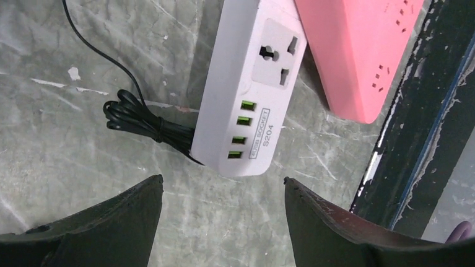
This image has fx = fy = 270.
### To nudge the pink triangular power strip @ (x=357, y=30) with the gripper, which way should the gripper head, left or right, from the camera's view?
Right.

### If the white power strip @ (x=261, y=41) shifted slightly right in the frame, would the horizontal distance between the white power strip @ (x=261, y=41) and the pink triangular power strip @ (x=357, y=30) shrink?
Yes.

